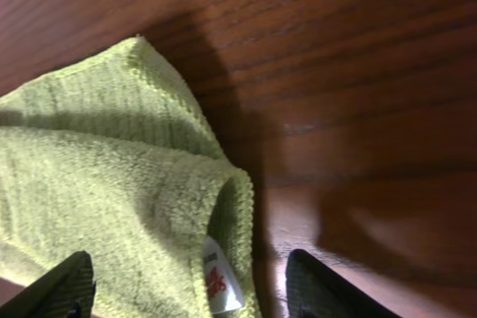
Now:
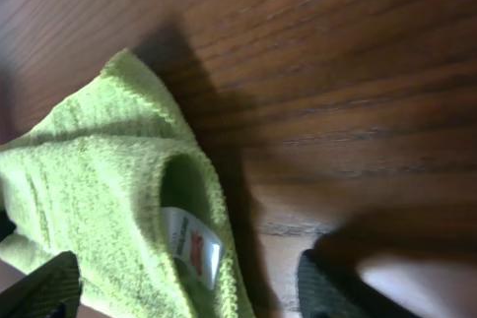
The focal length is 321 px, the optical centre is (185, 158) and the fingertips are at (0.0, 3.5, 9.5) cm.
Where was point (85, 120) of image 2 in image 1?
[67, 102]
